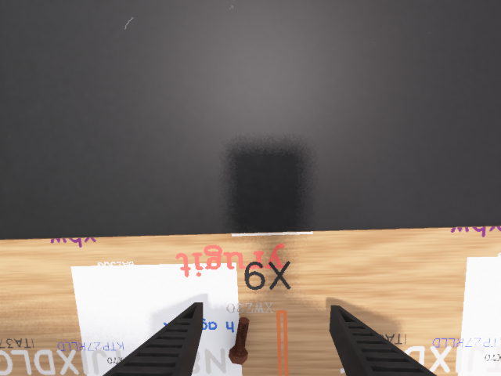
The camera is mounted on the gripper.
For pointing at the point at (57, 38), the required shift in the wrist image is up.
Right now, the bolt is 28 millimeters from the gripper tips.
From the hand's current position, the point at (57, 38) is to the left.
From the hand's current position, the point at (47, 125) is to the left.
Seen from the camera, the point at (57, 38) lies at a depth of 158 millimeters.
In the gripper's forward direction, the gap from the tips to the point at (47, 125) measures 19 millimeters.
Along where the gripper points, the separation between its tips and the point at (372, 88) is 12 millimeters.
